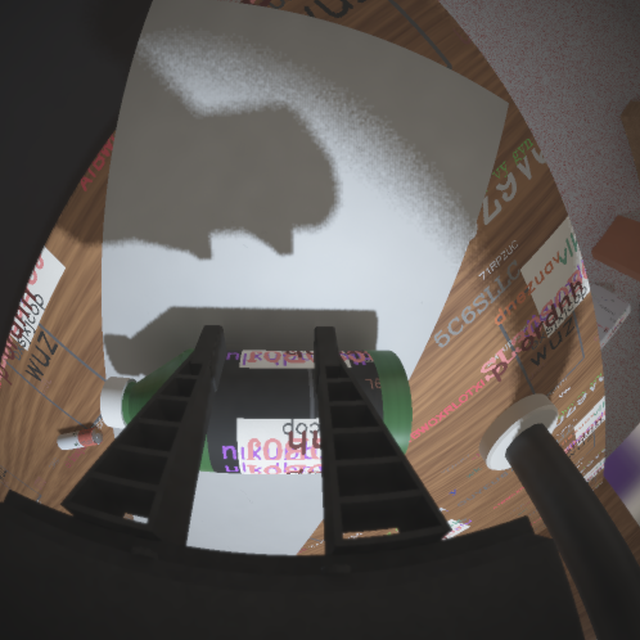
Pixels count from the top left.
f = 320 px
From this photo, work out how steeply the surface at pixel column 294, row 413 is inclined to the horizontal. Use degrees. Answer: 44°
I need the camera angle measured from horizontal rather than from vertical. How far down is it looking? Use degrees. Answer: 61°
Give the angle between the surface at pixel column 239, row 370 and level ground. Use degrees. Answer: 80°
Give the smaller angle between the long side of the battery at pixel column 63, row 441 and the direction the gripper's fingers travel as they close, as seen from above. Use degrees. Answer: 21°
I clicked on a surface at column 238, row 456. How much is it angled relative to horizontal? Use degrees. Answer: 4°
